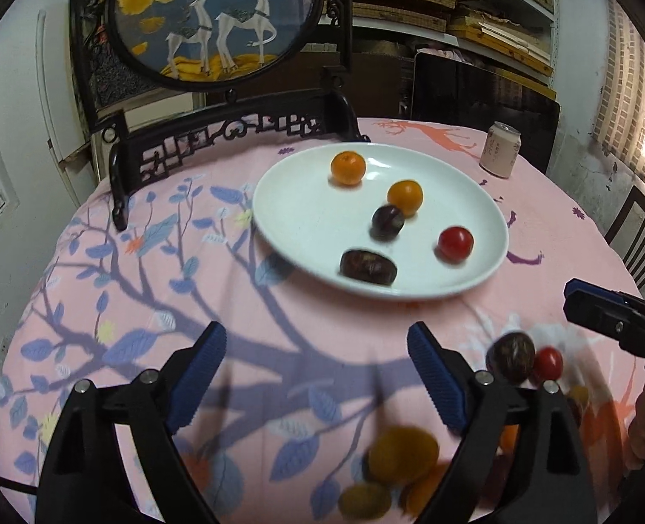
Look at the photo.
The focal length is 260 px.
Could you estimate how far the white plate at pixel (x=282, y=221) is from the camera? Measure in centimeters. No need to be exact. 24 cm
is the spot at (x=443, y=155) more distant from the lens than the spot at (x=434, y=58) no
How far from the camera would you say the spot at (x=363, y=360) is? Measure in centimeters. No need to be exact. 16 cm
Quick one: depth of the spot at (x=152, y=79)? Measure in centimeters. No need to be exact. 21 cm
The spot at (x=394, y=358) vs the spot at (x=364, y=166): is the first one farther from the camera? no
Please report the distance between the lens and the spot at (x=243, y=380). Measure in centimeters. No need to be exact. 15 cm
